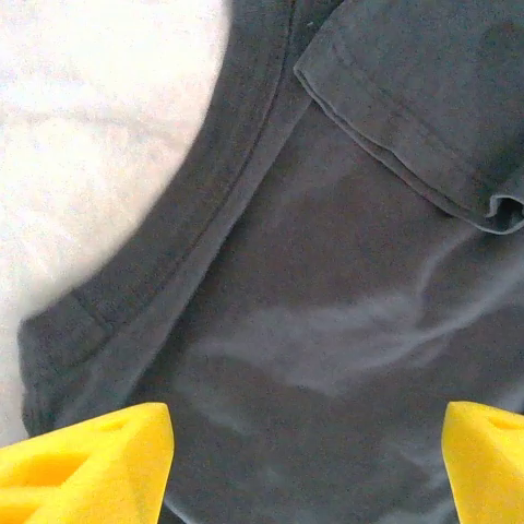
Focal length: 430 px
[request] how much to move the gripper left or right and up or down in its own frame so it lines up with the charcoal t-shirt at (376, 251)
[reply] 38 mm right; 21 mm down.
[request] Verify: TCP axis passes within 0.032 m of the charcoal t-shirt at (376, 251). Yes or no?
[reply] no
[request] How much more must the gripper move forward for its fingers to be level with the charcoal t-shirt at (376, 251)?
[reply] 138 mm.
